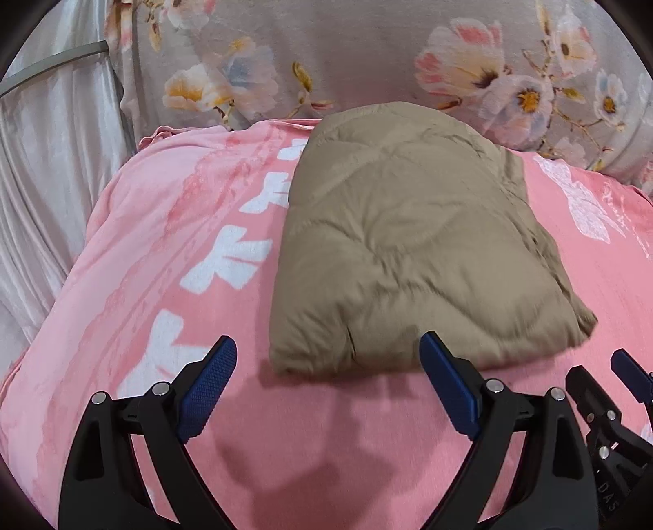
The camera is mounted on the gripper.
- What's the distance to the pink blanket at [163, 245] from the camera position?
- about 32.4 centimeters
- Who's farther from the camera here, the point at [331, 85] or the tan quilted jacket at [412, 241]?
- the point at [331, 85]
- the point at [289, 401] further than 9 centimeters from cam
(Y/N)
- Y
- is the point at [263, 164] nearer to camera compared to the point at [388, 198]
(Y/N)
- N
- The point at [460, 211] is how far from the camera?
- about 14.5 centimeters
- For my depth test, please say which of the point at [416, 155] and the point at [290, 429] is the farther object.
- the point at [416, 155]
